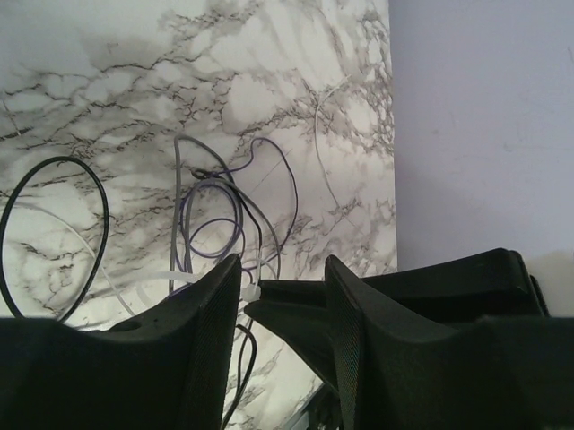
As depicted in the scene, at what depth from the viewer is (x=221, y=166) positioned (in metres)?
0.293

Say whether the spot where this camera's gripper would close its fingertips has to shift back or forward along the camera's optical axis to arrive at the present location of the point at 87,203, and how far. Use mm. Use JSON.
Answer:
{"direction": "forward", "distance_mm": 56}

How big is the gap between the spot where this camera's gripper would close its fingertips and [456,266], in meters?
0.088

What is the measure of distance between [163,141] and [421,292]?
0.630 feet

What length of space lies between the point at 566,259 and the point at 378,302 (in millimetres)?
676

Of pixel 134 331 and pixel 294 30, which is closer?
pixel 134 331

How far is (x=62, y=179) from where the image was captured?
0.637 ft

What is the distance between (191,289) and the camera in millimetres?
101

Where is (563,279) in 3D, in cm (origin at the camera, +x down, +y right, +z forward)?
(10.8, 47.6, 59.7)

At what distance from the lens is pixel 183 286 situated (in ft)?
0.869

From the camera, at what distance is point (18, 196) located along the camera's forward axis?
0.583ft

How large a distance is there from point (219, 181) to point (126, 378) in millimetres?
250

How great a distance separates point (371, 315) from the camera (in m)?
0.082

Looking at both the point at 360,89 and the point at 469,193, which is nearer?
the point at 360,89

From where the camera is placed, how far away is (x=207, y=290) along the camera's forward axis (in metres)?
0.100

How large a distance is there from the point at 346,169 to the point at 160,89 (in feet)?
0.976

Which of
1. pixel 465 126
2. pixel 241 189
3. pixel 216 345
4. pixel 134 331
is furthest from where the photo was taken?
pixel 465 126

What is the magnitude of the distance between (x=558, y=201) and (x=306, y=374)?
512 millimetres

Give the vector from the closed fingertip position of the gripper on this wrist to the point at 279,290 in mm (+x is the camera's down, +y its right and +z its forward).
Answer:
(19, 3, 23)

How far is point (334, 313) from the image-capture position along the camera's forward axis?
0.353 ft

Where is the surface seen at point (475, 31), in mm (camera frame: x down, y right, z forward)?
(-322, 330, 606)

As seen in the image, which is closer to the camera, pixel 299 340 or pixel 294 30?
pixel 299 340

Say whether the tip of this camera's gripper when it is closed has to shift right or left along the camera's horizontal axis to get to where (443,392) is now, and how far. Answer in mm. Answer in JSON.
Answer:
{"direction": "right", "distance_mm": 25}

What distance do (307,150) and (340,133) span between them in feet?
0.292

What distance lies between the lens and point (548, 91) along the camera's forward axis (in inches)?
22.29

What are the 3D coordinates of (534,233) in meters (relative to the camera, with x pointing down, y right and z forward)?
(0.030, 0.435, 0.611)

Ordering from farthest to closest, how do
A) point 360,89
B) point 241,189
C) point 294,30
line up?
point 360,89 → point 294,30 → point 241,189
